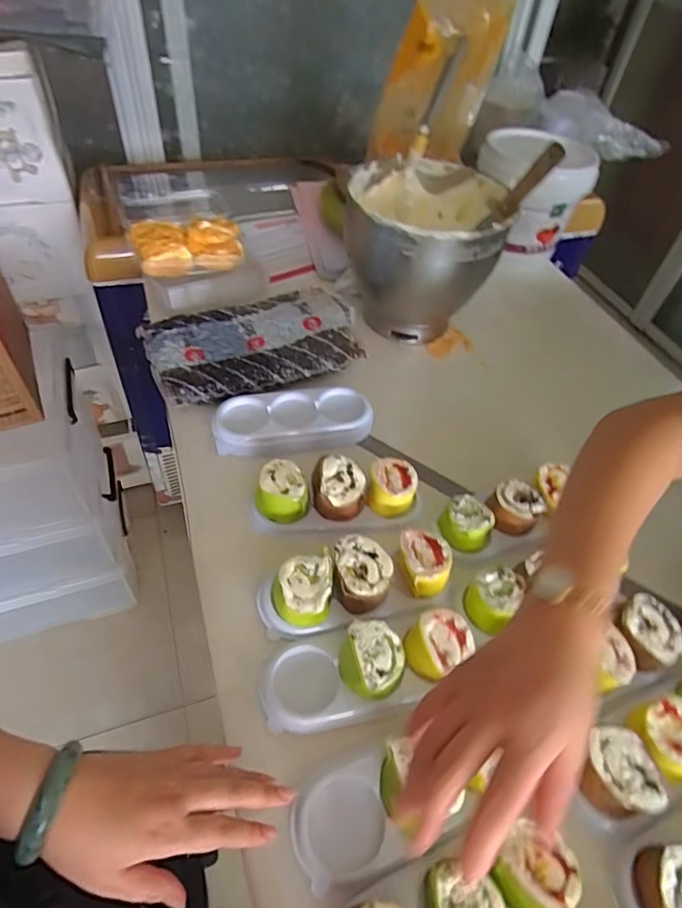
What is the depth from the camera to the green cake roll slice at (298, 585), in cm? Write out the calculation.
Opposite edges: (301, 555), (301, 628)
Physical size across the view ≈ 7.5 cm
Apparent size = 628 - 555 = 73 px
Focal length ≈ 520 px
Depth = focal length × physical size / apparent size = 520 × 7.5 / 73 = 53.4 cm
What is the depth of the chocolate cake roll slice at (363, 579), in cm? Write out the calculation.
Opposite edges: (357, 534), (357, 614)
Physical size across the view ≈ 8.5 cm
Apparent size = 614 - 534 = 80 px
Depth = focal length × physical size / apparent size = 520 × 8.5 / 80 = 55.2 cm
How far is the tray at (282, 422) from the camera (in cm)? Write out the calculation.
Opposite edges: (212, 431), (373, 411)
Physical size across the view ≈ 22.0 cm
Apparent size = √((373 - 212)² + (431 - 411)²) = 162 px
Depth = focal length × physical size / apparent size = 520 × 22.0 / 162 = 70.6 cm
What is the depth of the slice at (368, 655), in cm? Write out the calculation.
Opposite edges: (371, 620), (371, 700)
Physical size across the view ≈ 7.5 cm
Apparent size = 700 - 620 = 80 px
Depth = focal length × physical size / apparent size = 520 × 7.5 / 80 = 48.8 cm
